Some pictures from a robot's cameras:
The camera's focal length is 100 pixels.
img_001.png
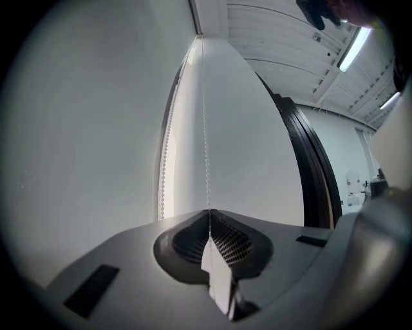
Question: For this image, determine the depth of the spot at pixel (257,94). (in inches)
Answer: Looks like 7.2 inches.

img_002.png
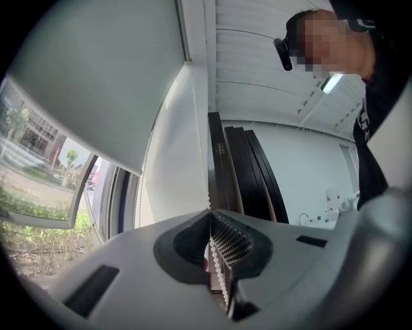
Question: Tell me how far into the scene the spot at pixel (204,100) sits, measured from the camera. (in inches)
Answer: Its depth is about 17.5 inches.

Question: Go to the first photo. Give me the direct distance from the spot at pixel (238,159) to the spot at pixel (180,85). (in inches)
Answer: Looks like 10.5 inches.

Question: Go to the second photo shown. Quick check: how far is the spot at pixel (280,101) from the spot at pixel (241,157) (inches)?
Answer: approx 69.0 inches

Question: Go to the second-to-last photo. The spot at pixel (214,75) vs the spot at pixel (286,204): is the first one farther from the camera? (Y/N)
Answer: Y

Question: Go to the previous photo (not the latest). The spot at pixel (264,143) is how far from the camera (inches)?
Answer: 5.9 inches or so.

